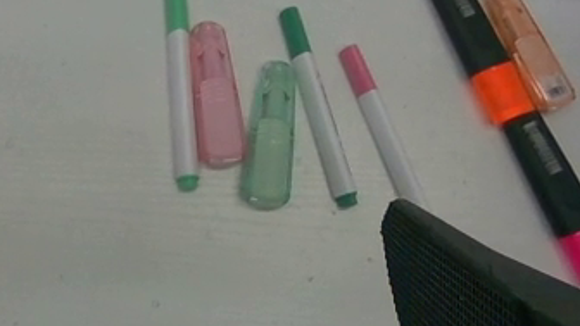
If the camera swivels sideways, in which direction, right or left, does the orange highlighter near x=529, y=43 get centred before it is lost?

Right.

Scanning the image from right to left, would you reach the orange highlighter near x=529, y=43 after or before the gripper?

Before.

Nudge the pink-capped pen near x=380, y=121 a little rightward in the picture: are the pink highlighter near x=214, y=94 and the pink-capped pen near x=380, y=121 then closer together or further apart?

Further apart.

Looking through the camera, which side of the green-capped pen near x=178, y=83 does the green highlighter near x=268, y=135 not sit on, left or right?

Left.

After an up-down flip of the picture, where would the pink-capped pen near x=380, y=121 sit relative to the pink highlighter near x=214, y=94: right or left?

Right.

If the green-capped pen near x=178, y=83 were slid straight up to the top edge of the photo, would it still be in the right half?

No.

